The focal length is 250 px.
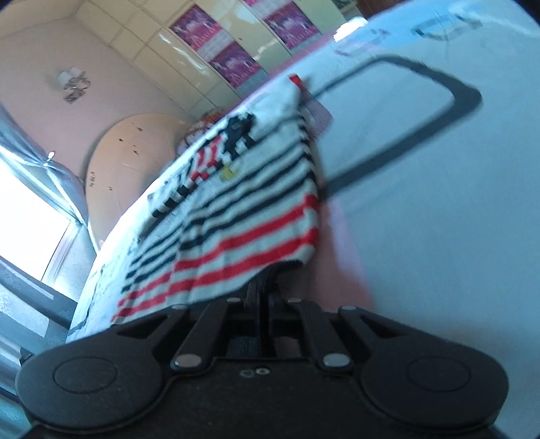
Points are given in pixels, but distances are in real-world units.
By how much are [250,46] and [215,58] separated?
15.61 inches

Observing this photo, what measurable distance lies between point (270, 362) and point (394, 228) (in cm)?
13.4

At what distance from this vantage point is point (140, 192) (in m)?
1.58

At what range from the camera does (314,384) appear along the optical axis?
5.0 cm

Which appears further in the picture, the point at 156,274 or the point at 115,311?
the point at 115,311

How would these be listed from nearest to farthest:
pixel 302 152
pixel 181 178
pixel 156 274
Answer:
pixel 302 152
pixel 156 274
pixel 181 178

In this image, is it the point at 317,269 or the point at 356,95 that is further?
the point at 356,95

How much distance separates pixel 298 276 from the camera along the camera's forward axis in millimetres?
189

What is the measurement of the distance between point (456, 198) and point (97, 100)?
2.38 metres

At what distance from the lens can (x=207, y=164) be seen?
45.8 cm

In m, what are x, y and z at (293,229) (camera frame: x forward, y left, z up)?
(0.210, -0.024, 0.001)

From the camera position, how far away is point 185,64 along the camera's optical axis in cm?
219.1

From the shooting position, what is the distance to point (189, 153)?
71.0 centimetres

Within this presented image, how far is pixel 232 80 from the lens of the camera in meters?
2.37

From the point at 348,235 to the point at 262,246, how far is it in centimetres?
8.0

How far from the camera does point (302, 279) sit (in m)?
0.18

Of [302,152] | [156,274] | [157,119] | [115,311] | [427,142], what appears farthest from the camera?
[157,119]

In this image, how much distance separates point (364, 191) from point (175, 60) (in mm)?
2856

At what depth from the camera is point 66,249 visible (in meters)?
1.07

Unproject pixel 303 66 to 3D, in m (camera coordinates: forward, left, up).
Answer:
(0.498, -0.091, 0.387)

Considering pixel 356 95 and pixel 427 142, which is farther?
pixel 356 95

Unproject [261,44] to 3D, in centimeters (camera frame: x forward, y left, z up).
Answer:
(208.4, 3.4, 192.1)

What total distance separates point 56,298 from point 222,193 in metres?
1.03
